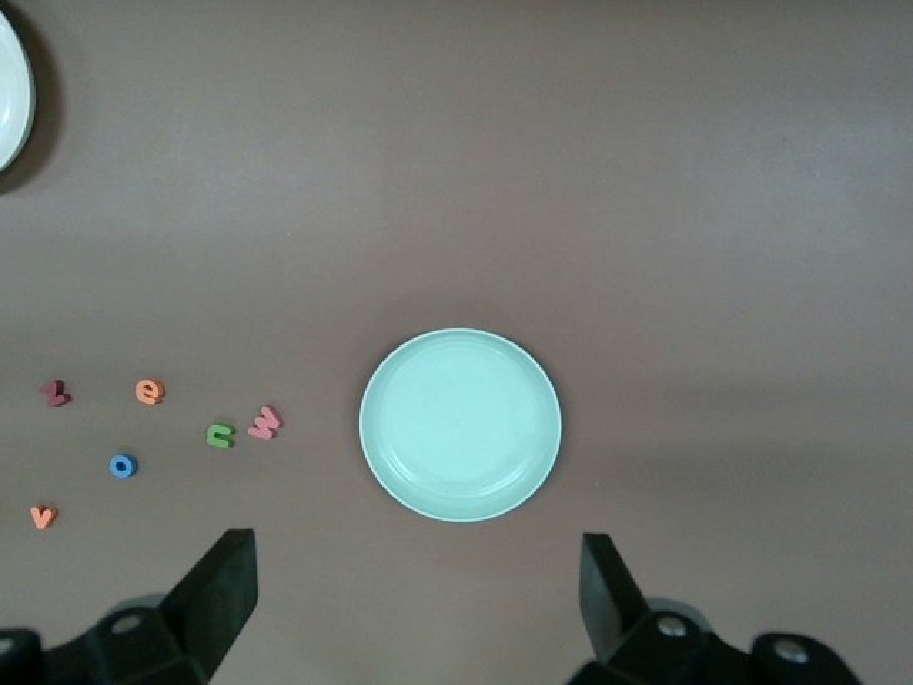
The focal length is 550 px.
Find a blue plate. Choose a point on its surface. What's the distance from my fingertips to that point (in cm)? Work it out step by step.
Where the fingertips would meet: at (423, 545), depth ≈ 16.4 cm
Blue plate: at (461, 413), depth ≈ 56.2 cm
Ahead = object depth − fingertip depth = 56.2 − 16.4 = 39.8 cm
Right of the fingertips ≈ 1.2 cm
Down from the fingertips ≈ 1.0 cm
Total distance = √(ahead² + right² + down²) = √(39.8² + 1.2² + 1.0²) = 39.8 cm
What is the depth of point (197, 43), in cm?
51.8
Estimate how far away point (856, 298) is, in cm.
52.6
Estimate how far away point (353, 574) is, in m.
0.601
